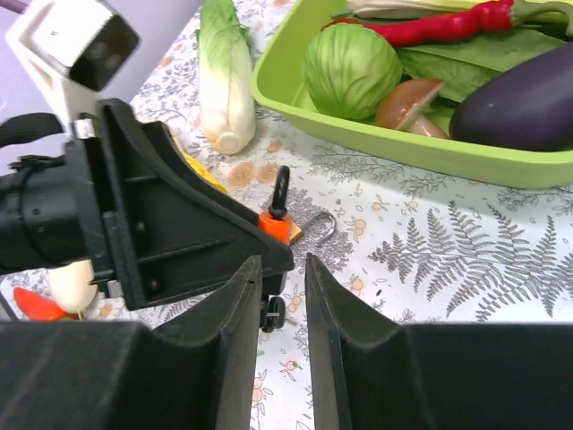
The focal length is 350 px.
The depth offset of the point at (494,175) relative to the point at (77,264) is -18.7 centimetres.
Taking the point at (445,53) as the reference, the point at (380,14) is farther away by 6.7 centimetres.
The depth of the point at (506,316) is 25.6 centimetres.
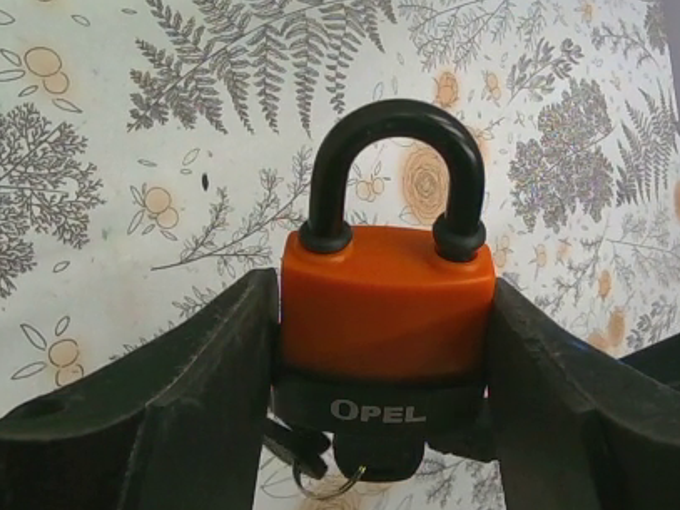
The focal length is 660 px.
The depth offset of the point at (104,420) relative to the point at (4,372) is -14.1 centimetres.
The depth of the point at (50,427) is 6.6 centimetres.
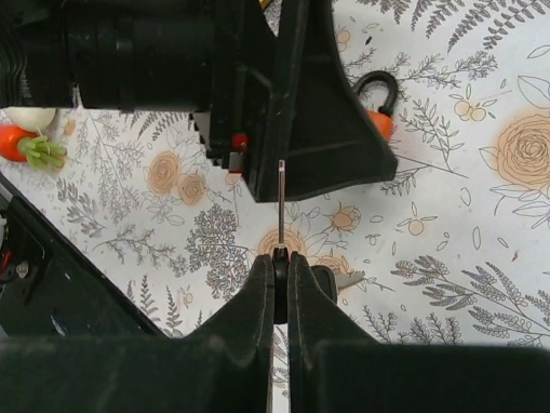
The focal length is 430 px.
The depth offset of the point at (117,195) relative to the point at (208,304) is 8.5 centimetres.
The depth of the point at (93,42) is 17.0 centimetres.
